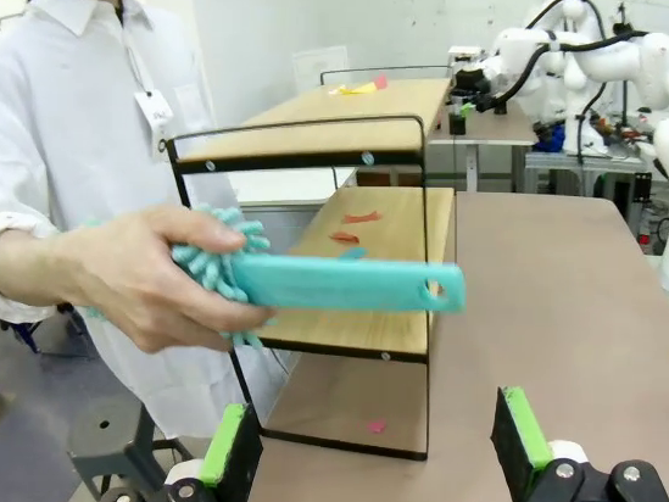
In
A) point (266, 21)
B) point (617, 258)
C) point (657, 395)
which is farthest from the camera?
point (266, 21)

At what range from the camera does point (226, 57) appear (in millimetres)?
1924

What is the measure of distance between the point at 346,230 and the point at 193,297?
1.237 feet

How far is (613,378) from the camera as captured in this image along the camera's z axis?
0.490 m

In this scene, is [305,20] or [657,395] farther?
[305,20]

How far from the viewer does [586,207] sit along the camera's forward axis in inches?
37.26

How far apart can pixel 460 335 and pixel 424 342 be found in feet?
0.855

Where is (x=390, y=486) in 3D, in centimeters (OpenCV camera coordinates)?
(5.9, 24.8, 41.9)

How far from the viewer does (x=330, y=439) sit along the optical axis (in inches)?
19.24

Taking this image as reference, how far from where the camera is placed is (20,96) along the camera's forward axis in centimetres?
37.5

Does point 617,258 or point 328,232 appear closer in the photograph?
point 328,232

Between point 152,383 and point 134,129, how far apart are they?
359mm

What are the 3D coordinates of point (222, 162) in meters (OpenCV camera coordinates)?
(-0.088, -0.070, 0.338)

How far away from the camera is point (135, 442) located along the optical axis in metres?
1.048

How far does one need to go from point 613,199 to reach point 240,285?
8.300 feet

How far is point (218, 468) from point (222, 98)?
6.661ft

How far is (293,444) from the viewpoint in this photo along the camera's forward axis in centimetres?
49.0

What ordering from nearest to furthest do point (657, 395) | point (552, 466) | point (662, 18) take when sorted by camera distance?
point (552, 466)
point (657, 395)
point (662, 18)

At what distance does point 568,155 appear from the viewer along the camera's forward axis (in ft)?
5.913

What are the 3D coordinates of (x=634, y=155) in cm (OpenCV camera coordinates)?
(143.1, -48.0, 175.0)

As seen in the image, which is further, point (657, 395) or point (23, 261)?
point (657, 395)

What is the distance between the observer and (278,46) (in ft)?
8.082

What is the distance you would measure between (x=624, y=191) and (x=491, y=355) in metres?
2.068
